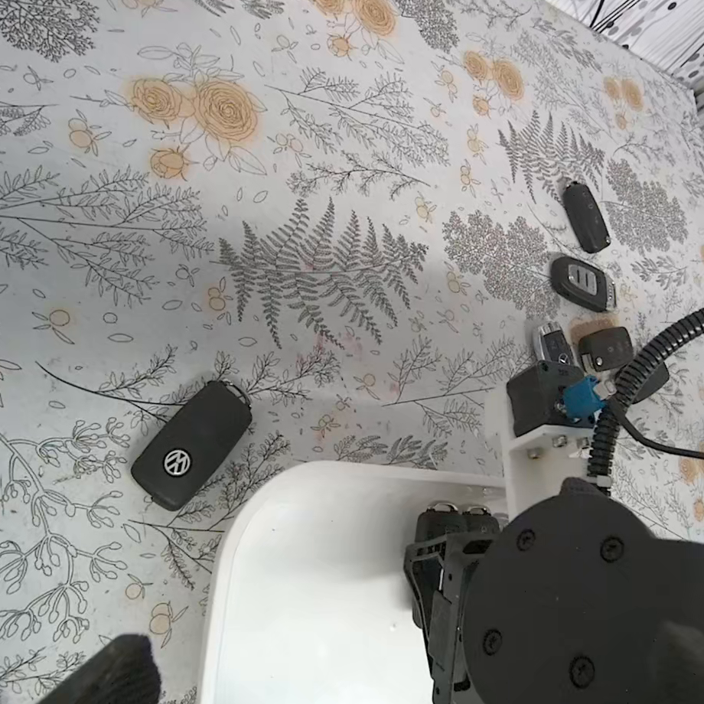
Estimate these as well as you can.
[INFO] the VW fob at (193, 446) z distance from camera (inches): 10.5
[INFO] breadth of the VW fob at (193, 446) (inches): 1.3
